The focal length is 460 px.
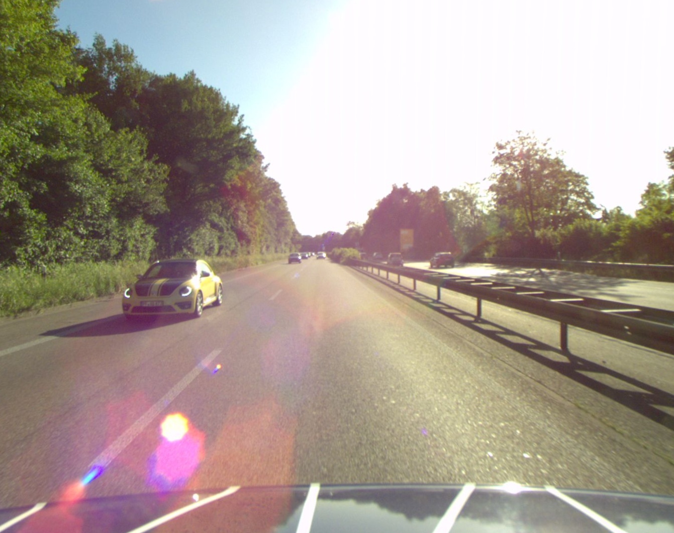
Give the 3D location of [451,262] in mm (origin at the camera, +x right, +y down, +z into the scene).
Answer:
(10374, -369, 42603)

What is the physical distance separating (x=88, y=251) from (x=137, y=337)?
14809mm

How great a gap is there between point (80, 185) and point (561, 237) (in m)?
37.9

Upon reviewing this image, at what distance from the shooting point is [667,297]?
1685cm

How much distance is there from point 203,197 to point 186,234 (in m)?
7.47

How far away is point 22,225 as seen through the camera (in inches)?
691

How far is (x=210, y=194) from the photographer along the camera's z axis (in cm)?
4513

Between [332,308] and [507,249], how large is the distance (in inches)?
1715

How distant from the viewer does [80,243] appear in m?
21.6

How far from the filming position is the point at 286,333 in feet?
31.3

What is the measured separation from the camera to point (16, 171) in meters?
16.7

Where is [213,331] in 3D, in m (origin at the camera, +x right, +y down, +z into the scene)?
(-2.71, 1.40, 9.84)

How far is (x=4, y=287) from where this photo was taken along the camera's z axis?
42.0ft

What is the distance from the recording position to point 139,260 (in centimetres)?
2780

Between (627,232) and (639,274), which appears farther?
(627,232)

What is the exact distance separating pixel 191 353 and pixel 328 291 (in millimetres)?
11173

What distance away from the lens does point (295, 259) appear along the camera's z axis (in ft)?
214

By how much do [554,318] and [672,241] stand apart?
941 inches

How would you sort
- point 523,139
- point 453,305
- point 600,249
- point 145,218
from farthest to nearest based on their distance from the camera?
point 523,139 > point 600,249 > point 145,218 > point 453,305

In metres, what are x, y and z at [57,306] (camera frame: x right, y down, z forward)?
(-8.90, 1.25, 14.09)

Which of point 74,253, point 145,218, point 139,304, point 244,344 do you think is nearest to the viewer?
point 244,344

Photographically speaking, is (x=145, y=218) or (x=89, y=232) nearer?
(x=89, y=232)

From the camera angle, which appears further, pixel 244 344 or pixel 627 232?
pixel 627 232
